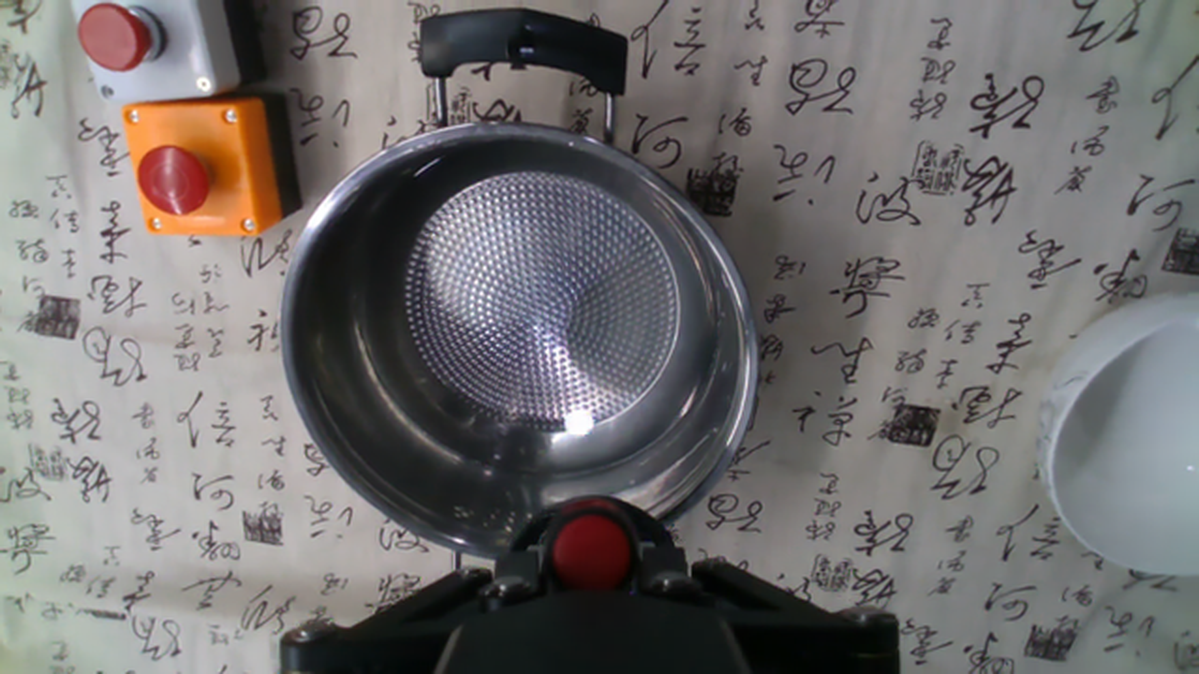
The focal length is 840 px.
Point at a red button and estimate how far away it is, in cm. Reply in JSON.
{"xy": [173, 175], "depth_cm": 47.9}
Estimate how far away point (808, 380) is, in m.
0.586
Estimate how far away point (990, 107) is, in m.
0.507
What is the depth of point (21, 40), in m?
0.538
